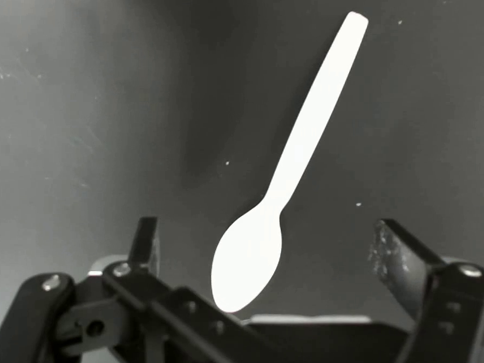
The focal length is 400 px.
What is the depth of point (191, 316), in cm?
8.8
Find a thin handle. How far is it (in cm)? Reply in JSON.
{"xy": [328, 83], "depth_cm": 17.8}
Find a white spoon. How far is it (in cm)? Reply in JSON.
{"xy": [249, 246], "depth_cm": 20.2}
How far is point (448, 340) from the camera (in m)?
0.08
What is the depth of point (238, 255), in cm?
20.3
